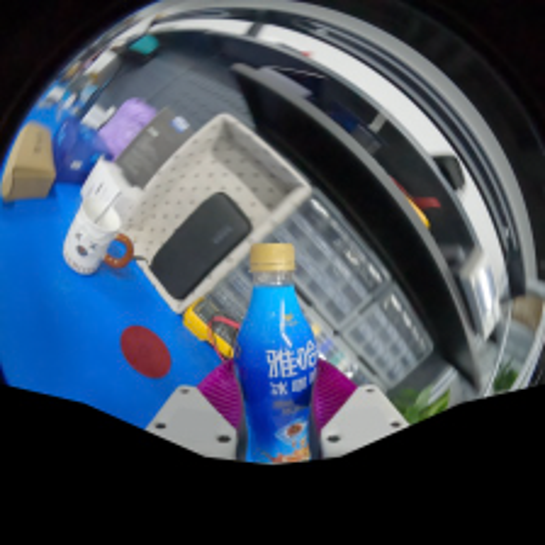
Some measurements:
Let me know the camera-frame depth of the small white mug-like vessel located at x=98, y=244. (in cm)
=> approximately 21.4 cm
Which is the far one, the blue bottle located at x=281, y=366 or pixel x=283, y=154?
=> pixel x=283, y=154
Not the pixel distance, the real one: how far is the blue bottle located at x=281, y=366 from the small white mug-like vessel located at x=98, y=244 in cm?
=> approximately 28.3 cm
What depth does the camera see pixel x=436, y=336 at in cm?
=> approximately 58.6 cm
